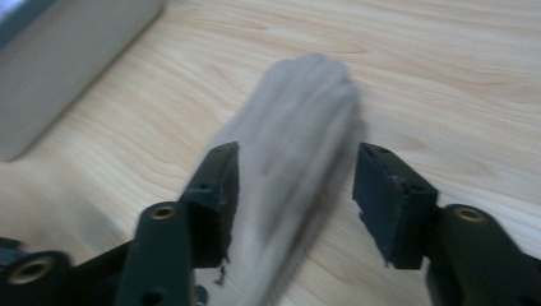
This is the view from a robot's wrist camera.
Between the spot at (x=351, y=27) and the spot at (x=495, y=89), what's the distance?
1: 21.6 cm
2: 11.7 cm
2
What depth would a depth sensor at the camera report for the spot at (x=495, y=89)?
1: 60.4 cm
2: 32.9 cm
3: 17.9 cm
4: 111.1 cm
3
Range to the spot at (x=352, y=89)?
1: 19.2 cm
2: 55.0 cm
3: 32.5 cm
1
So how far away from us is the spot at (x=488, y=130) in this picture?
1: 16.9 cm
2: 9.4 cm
1
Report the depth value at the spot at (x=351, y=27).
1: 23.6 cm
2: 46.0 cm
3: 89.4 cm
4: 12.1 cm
1
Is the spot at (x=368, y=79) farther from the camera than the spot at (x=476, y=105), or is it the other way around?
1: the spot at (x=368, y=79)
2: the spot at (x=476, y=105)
1
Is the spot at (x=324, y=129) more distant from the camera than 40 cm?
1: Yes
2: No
2
